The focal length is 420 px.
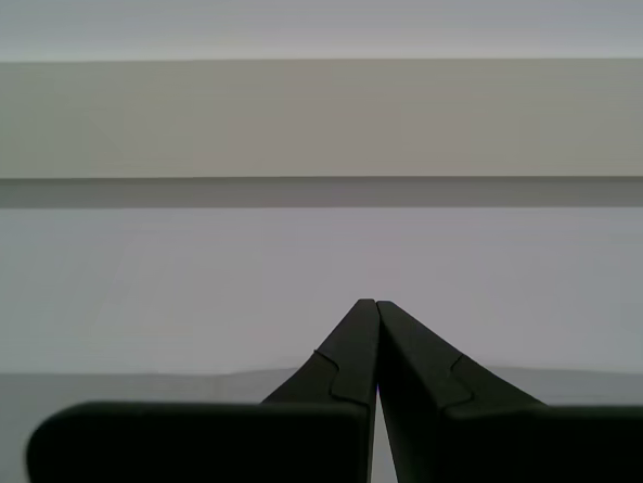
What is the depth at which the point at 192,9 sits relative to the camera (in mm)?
382

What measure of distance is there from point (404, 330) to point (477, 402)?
0.093 feet

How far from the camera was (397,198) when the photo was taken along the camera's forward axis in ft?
1.55

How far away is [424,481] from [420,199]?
1.397 ft

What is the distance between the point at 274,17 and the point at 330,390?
391 millimetres

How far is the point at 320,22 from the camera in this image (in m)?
0.38

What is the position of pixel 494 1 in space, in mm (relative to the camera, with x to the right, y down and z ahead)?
(155, -215, 367)

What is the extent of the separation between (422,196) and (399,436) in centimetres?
41.3

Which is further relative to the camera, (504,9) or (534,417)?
(504,9)

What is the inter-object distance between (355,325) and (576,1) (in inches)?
16.78

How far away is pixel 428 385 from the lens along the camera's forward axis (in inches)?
2.45

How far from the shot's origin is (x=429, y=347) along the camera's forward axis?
7.5 centimetres

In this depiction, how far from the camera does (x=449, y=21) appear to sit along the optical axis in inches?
14.56

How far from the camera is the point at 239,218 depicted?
1.597 ft

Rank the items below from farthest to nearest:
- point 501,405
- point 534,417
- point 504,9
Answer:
point 504,9 → point 501,405 → point 534,417

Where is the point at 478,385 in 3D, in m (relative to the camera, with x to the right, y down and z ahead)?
(0.023, 0.022, 0.062)

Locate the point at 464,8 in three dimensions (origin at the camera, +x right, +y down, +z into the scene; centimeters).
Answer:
(12.8, -20.9, 36.9)

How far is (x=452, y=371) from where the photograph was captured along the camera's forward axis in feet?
0.22

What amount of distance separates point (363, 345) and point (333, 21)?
369 millimetres

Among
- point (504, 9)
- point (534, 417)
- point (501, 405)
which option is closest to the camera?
point (534, 417)

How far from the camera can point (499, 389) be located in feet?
0.20
